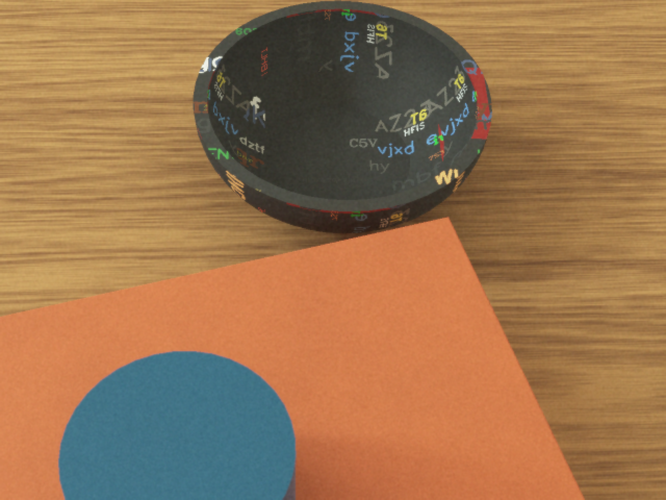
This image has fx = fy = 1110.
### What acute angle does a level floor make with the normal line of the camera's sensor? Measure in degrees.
52

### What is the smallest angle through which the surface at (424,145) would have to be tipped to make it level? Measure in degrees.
36

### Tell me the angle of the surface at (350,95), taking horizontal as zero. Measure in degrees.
35

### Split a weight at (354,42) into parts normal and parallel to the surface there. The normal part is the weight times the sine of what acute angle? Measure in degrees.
25

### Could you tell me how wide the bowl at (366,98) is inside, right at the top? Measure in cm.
8.7

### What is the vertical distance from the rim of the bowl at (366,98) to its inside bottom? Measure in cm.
2.9

